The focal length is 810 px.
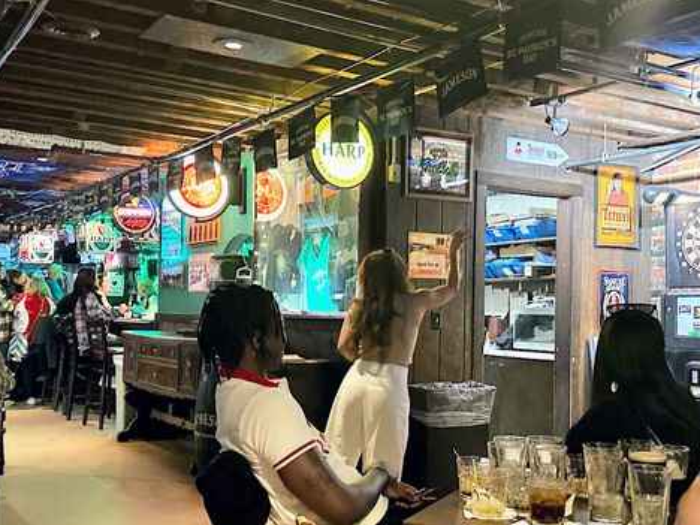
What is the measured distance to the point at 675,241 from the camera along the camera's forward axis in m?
6.46

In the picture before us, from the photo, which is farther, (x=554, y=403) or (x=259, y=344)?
(x=554, y=403)

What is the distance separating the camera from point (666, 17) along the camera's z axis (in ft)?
12.2

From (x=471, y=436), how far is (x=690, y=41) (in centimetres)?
303

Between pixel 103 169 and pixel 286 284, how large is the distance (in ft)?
12.1

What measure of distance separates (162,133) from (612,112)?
426 cm

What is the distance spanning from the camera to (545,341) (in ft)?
30.5

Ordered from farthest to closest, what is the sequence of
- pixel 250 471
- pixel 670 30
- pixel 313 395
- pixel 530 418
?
pixel 530 418, pixel 313 395, pixel 670 30, pixel 250 471

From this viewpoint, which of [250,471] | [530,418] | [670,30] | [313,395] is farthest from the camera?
[530,418]

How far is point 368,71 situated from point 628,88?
1.97 meters

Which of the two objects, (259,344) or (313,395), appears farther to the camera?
(313,395)

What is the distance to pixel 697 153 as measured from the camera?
731 cm

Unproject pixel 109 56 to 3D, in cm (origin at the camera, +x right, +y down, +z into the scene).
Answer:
(-164, -141, 565)

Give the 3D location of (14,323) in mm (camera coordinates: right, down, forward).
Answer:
(-4329, 795, 10482)

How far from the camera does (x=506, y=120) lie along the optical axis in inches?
266

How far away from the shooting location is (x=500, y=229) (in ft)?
32.2

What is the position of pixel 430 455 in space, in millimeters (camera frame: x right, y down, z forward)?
(547, 1320, 5500)

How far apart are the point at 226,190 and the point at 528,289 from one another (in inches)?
159

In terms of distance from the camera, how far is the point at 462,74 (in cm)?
468

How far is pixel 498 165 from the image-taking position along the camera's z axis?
22.0 feet

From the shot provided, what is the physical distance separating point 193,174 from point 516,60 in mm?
4620

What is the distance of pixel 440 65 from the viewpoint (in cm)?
493
